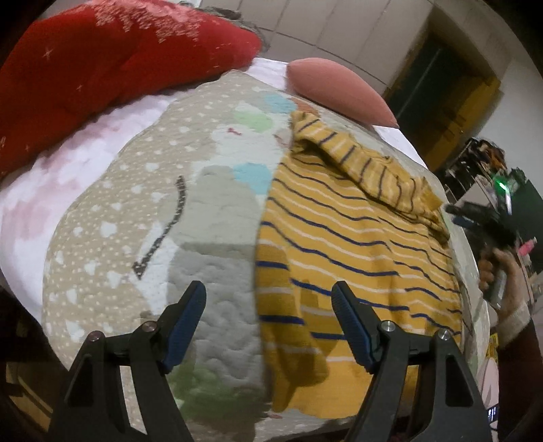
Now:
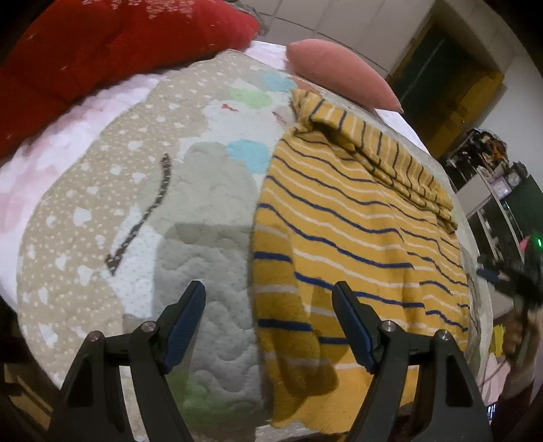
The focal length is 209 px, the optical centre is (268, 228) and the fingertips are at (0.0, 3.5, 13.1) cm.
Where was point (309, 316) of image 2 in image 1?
[303, 314]
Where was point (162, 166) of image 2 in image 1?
[178, 187]
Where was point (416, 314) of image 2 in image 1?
[402, 316]
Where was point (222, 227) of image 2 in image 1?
[230, 241]
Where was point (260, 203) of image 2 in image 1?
[262, 221]
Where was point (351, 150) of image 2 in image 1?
[345, 170]
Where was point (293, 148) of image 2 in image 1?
[292, 170]
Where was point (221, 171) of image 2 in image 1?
[229, 192]
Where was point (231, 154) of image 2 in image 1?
[237, 177]
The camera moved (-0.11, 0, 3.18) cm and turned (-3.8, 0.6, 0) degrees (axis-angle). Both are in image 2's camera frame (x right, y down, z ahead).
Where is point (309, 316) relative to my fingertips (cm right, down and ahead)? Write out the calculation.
Same point in image 1: (303, 314)
Lens distortion: small
Without the rotation = (303, 314) rotated by (3.8, -0.6, 0) degrees = (300, 298)
Parallax in y = 298 − 316 = -18 px
Pixels from centre = 298 − 228 = 70 px
Depth = (focal length × move down − pixels from centre × move ahead) ÷ parallax = (209 × 0 − 70 × 3.18) ÷ (-18) = (0 − 222.6) ÷ (-18) = -222.6 ÷ (-18) = 12.4 cm
Right of the camera ≈ 2.6 cm
Down from the camera ≈ 5.6 cm
Offset = (right, down, depth) − fingertips = (2.6, 5.6, 12.4) − (0.0, 3.5, 13.1) = (2.6, 2.1, -0.7) cm
Between the fingers? no
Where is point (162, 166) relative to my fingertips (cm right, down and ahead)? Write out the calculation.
Same point in image 1: (178, 187)
Lens distortion: too large to triangulate
Estimated depth ≈ 16.6 cm
Right of the camera ≈ -9.6 cm
Down from the camera ≈ -5.6 cm
Offset = (right, down, depth) − fingertips = (-9.6, -5.6, 16.6) − (0.0, 3.5, 13.1) = (-9.6, -9.1, 3.5) cm
Between the fingers? no
